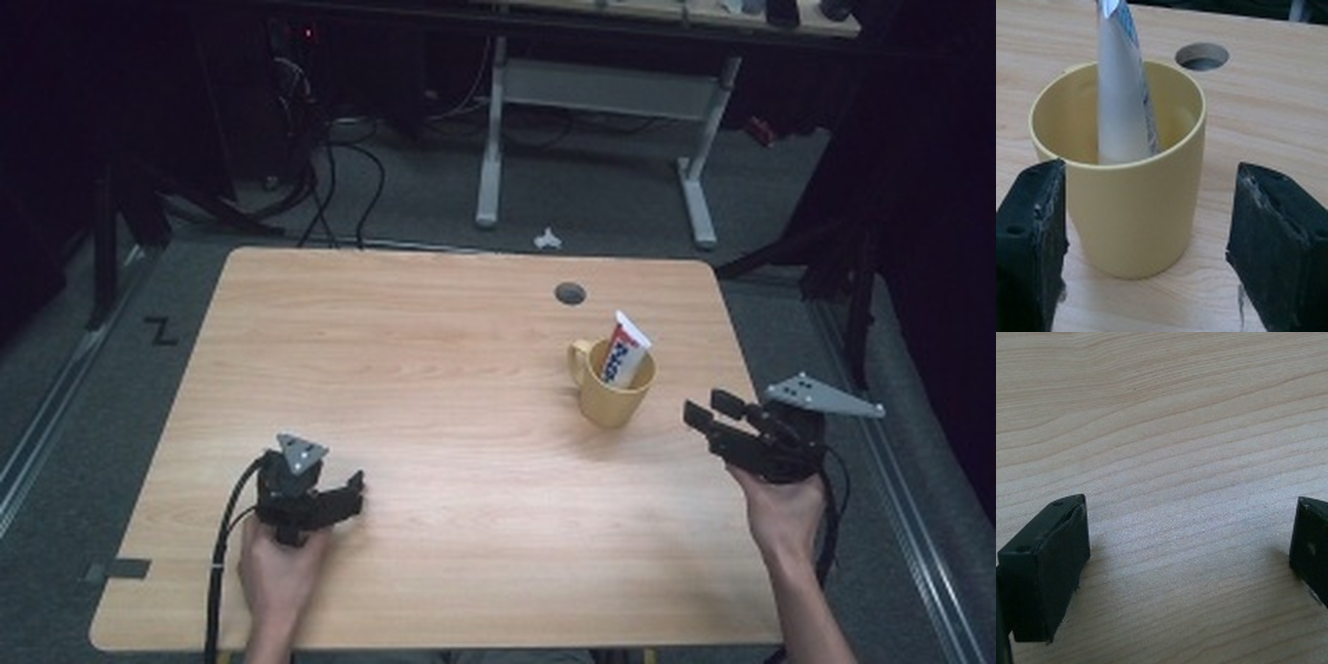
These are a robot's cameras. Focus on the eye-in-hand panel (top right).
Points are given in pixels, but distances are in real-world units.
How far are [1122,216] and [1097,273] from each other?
72 mm

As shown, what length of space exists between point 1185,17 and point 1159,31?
1.50 inches

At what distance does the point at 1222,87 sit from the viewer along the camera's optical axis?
0.392m

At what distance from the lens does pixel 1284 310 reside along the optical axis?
8.2cm

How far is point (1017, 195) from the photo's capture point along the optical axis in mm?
86

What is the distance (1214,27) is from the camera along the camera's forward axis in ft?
1.534

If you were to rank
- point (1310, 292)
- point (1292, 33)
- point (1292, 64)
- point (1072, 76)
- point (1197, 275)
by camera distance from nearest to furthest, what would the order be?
point (1310, 292) → point (1072, 76) → point (1197, 275) → point (1292, 64) → point (1292, 33)

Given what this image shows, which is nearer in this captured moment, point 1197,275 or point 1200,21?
point 1197,275

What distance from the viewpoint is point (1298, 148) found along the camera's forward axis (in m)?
0.333

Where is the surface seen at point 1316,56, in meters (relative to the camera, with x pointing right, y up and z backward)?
(0.137, 0.098, -0.418)

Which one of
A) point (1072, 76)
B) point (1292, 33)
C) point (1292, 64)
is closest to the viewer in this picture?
point (1072, 76)

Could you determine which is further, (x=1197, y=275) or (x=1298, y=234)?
(x=1197, y=275)

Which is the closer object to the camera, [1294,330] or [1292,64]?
[1294,330]

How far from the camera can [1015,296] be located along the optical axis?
0.073m

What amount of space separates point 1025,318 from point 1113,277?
19.1cm

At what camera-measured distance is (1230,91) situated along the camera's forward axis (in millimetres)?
388

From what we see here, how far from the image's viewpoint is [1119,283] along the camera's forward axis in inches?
10.17

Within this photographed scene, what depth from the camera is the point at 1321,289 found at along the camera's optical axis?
7.7 centimetres

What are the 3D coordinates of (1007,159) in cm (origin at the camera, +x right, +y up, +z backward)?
(-12.2, 0.6, -34.0)

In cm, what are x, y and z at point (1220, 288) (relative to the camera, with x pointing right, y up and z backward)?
(3.2, -6.9, -25.5)

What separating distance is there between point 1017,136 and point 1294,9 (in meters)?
1.488

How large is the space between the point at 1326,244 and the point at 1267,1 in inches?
76.59

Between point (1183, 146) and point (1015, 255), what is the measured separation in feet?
0.424
